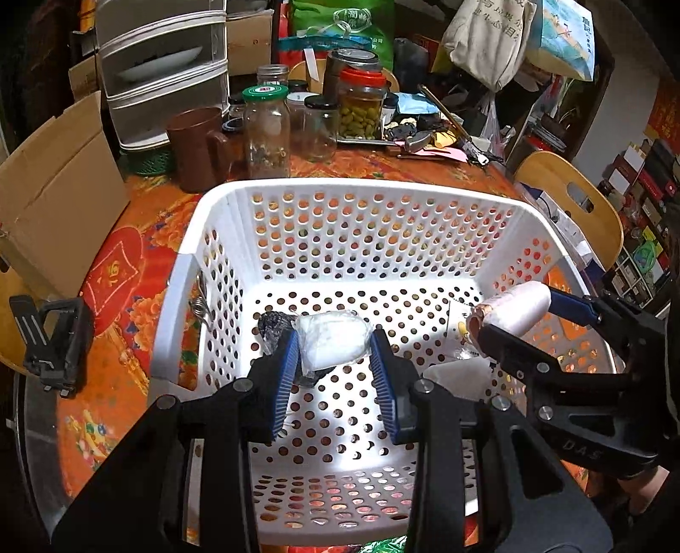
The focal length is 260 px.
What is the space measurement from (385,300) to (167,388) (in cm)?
21.3

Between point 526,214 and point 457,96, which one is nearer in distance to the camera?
point 526,214

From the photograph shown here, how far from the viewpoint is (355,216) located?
0.687ft

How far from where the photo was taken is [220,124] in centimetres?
30.3

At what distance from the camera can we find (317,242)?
22.7cm

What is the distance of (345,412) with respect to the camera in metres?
0.19

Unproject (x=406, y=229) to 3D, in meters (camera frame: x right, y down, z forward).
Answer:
(0.066, -0.035, 0.226)

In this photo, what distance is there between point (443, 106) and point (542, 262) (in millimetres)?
432

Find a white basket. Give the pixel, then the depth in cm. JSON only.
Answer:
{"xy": [340, 192], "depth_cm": 18.8}

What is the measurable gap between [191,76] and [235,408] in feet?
1.45

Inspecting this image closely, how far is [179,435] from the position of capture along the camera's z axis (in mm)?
54

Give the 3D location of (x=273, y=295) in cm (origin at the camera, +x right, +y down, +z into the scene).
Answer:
(-5.8, 2.7, 24.9)

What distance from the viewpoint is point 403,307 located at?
0.838 ft

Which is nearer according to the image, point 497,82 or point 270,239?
point 270,239

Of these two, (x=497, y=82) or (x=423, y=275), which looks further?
(x=497, y=82)

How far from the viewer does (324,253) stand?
9.35 inches

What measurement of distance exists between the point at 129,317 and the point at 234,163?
0.26m

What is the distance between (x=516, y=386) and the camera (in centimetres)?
20.4
